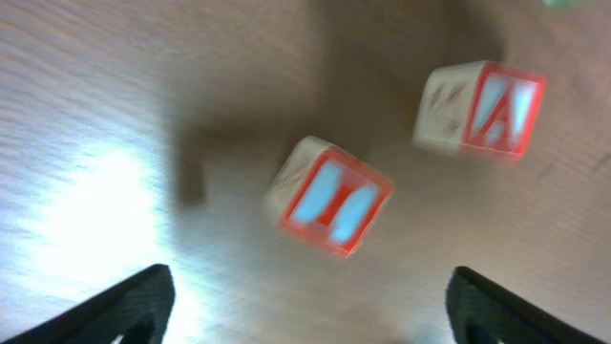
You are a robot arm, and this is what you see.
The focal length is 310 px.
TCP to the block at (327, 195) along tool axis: 1.7 centimetres
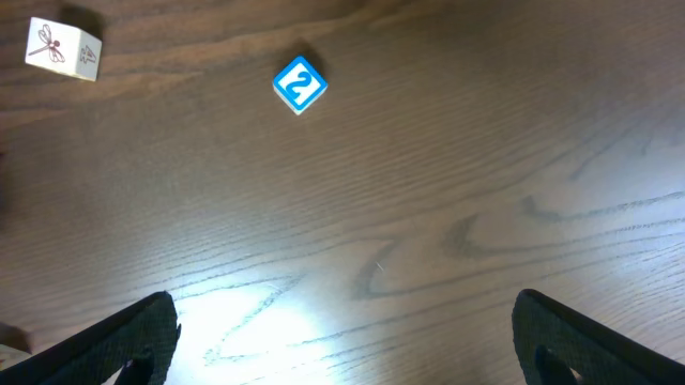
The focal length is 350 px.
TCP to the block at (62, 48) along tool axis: 17.5 centimetres
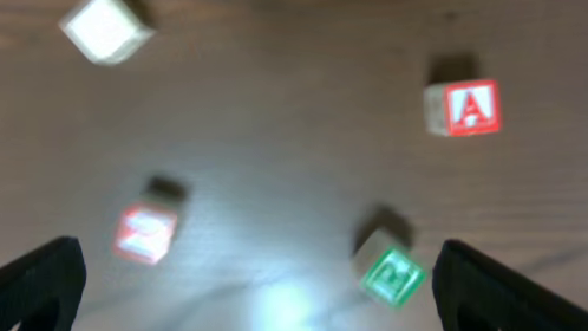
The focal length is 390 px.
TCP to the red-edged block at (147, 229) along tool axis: 11.0 centimetres
